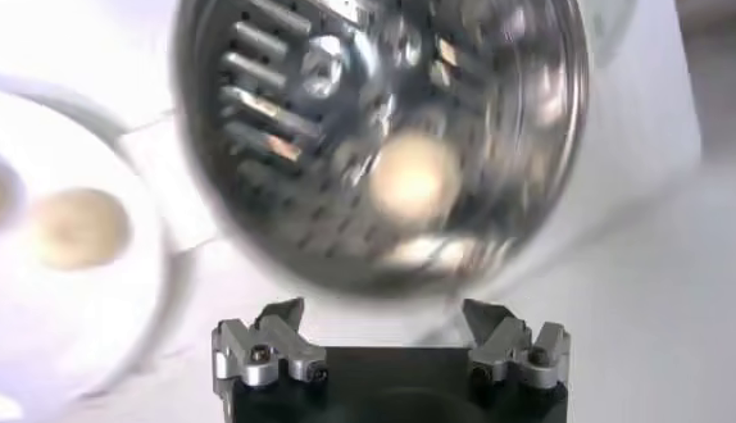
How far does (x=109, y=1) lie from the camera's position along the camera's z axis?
1.338 ft

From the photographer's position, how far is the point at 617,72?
2.009 feet

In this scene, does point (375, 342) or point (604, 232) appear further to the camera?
point (604, 232)

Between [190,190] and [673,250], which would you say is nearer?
[190,190]

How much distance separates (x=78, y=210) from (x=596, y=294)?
646 millimetres

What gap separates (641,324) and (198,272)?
0.614 meters

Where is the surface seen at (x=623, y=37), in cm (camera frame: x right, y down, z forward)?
(37.3, -25.3, 60.8)

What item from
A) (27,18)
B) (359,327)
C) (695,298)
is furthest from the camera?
(695,298)

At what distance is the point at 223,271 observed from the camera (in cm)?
47.4

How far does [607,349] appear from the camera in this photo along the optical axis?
590 millimetres

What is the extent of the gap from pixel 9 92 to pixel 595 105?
2.322 feet

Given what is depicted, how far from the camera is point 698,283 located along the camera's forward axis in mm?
608

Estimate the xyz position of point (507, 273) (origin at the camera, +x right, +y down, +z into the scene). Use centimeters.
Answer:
(19.5, 8.7, 59.0)

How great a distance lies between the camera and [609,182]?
0.632 metres

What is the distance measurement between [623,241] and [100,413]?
69.8cm

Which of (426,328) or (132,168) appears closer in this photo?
(132,168)

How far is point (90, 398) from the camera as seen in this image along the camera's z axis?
439 millimetres

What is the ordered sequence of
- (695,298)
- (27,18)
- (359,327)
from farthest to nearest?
(695,298), (359,327), (27,18)

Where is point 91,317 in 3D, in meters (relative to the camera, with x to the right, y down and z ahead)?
(-0.289, 0.110, 0.434)

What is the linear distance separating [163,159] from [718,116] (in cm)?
80.3

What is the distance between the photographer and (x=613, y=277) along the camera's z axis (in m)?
0.591

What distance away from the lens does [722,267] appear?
61.1 cm

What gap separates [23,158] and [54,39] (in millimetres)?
119
